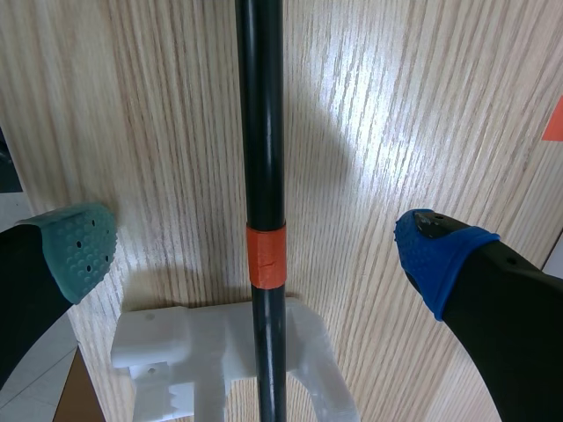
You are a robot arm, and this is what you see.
Estimate the depth separation of pixel x=98, y=318 relative to pixel x=93, y=156.
A: 32 millimeters
B: 15 millimeters
C: 67 millimeters
D: 7 millimeters
Answer: A
How far does the black rod seen at x=264, y=133 lie from the point of view of this shot?
A: 42 millimeters
B: 81 millimeters
C: 11 millimeters
D: 21 millimeters
Answer: B
Is the white holder seen at x=203, y=360 nearer to the camera than pixel x=26, y=276, or the other way round?
A: pixel x=26, y=276
B: the white holder seen at x=203, y=360
Answer: A
Order pixel x=42, y=197 and pixel x=161, y=405 by distance to the camera: which is closest?
A: pixel x=42, y=197
B: pixel x=161, y=405
Answer: A
Give me the depth of pixel x=493, y=175.
A: 147 millimeters
B: 268 millimeters
C: 491 millimeters
Answer: A
the depth at pixel x=41, y=311?
A: 43 millimeters
B: 81 millimeters
Answer: B
